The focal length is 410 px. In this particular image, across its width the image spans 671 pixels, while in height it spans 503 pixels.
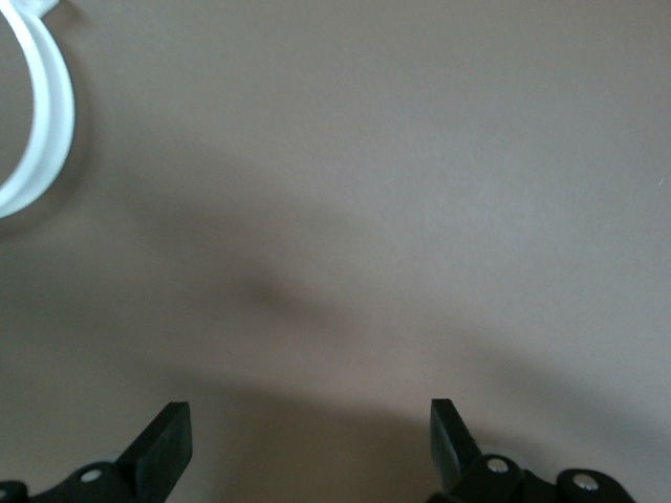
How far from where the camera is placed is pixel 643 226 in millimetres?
284

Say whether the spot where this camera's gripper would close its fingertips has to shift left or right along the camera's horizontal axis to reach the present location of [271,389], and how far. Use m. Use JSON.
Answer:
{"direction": "left", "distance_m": 0.039}

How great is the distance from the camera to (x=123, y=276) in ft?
0.91

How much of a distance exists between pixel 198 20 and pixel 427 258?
8.38 inches

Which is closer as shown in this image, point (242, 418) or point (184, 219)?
point (184, 219)

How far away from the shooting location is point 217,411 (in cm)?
29.8

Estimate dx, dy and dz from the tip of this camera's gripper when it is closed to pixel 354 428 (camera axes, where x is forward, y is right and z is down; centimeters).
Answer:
(14.1, 2.2, 6.7)

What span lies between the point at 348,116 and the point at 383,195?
0.184 feet

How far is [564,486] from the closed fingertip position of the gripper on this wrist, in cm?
9.4

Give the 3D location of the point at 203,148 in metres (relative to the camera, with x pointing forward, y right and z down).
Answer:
(0.265, -0.088, -0.071)

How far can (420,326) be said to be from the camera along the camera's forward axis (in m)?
0.29

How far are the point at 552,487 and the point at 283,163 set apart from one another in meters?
0.22

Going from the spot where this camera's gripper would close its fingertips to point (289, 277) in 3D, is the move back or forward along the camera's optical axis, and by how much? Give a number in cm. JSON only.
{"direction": "forward", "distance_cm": 11.8}

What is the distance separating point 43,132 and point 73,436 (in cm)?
21.5

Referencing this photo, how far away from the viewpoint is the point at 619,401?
307 mm

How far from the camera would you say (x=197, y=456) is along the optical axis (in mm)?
304

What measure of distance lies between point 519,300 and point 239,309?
0.655ft

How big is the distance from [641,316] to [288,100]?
295 mm

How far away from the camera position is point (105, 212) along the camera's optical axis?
270mm

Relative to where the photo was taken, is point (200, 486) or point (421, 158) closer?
point (421, 158)

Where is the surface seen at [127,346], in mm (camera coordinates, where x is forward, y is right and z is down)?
(286, -150, 64)

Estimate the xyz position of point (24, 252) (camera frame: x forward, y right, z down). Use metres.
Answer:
(0.272, -0.212, -0.003)

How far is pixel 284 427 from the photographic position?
0.30 m

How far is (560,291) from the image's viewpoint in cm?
29.1

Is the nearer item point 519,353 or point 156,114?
point 156,114
